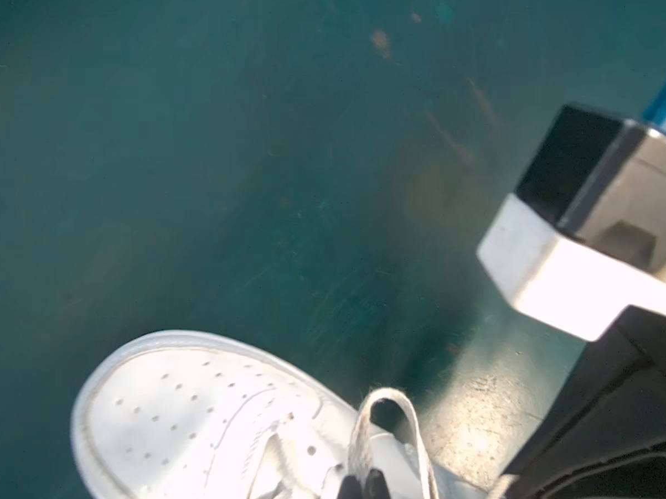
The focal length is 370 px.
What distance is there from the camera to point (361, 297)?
0.234 metres

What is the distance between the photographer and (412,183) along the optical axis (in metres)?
0.263

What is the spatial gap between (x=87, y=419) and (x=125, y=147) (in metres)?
0.144

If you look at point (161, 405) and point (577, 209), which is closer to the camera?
point (577, 209)

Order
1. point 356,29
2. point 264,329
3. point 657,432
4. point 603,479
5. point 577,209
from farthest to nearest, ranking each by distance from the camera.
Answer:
point 356,29 → point 264,329 → point 603,479 → point 657,432 → point 577,209

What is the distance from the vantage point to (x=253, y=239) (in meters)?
0.230

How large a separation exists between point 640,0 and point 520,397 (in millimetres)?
407

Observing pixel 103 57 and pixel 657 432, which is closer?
pixel 657 432

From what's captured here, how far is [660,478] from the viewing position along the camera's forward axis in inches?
4.70

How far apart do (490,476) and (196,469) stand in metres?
0.176

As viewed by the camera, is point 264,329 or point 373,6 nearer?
point 264,329

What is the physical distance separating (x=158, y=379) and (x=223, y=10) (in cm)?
23.1

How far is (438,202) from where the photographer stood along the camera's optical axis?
0.263 meters

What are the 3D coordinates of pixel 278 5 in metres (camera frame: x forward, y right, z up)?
(0.281, -0.037, 0.162)

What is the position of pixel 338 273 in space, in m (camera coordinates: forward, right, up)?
(0.235, 0.005, -0.015)

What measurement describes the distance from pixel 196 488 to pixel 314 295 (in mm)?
111

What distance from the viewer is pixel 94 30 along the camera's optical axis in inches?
9.77

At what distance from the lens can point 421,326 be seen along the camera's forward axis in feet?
0.773

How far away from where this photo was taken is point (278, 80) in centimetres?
26.4

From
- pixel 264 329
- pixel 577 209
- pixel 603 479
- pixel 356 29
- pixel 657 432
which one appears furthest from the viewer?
pixel 356 29

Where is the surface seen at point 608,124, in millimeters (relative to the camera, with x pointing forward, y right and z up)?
(77, 59, 25)

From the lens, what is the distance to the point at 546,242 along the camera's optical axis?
83 mm

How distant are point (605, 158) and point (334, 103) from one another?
21.5cm
